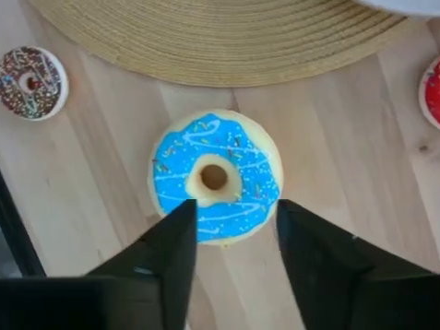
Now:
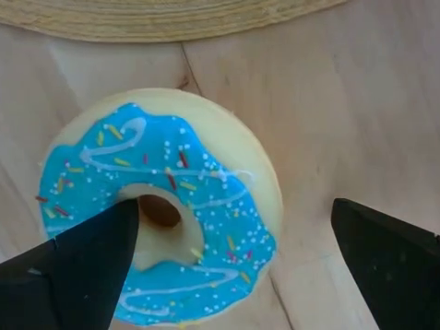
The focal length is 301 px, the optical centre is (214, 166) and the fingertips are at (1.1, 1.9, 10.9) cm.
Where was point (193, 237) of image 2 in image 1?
[236, 187]
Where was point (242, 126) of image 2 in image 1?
[265, 132]
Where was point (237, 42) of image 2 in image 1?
[262, 91]
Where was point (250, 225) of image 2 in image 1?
[268, 178]
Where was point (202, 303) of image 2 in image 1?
[238, 225]
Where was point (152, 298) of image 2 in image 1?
[210, 222]
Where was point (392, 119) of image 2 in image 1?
[344, 136]
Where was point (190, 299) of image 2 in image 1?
[232, 222]
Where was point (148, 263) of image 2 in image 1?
[208, 204]
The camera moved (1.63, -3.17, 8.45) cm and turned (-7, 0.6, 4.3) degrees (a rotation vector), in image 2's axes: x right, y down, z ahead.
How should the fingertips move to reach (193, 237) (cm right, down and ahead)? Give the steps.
In image 1: (236, 187)
Lens distortion: small
With the camera's turn undone = (236, 187) rotated by (7, -0.6, -4.3) degrees = (233, 149)
Disparity in y = 149 − 237 = -88 px
Pixels from centre = 149 − 166 = -17 px
Depth = (focal length × move down − pixels from centre × move ahead) / disparity = (301 × (-3.17) − (-17) × 8.45) / (-88) = (-954.17 − (-143.65)) / (-88) = -810.52 / (-88) = 9.2 cm
Right of the camera = (x − centre x) × depth / focal length = (193 − 214) × 9.2 / 301 = -0.6 cm
Down from the camera = (y − centre y) × depth / focal length = (237 − 166) × 9.2 / 301 = 2.2 cm
From the fingertips = (right, down, depth) − fingertips = (-0.6, 2.2, 9.2) − (1.1, 1.9, 10.9) = (-1.7, 0.3, -1.7) cm
Would the fingertips close on that exact spot? yes
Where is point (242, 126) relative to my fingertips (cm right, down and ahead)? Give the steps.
In image 1: (265, 132)
Lens distortion: small
With the camera's turn undone = (265, 132) rotated by (7, -0.6, -4.3) degrees = (259, 90)
Disparity in y = 90 − 126 = -36 px
Pixels from centre = 90 − 166 = -76 px
Depth = (focal length × move down − pixels from centre × move ahead) / disparity = (301 × (-3.17) − (-76) × 8.45) / (-36) = (-954.17 − (-642.2)) / (-36) = -311.97 / (-36) = 8.7 cm
Right of the camera = (x − centre x) × depth / focal length = (242 − 214) × 8.7 / 301 = 0.8 cm
Down from the camera = (y − centre y) × depth / focal length = (126 − 166) × 8.7 / 301 = -1.2 cm
From the fingertips = (right, down, depth) − fingertips = (0.8, -1.2, 8.7) − (1.1, 1.9, 10.9) = (-0.3, -3.1, -2.2) cm
Would the fingertips close on that exact spot? no
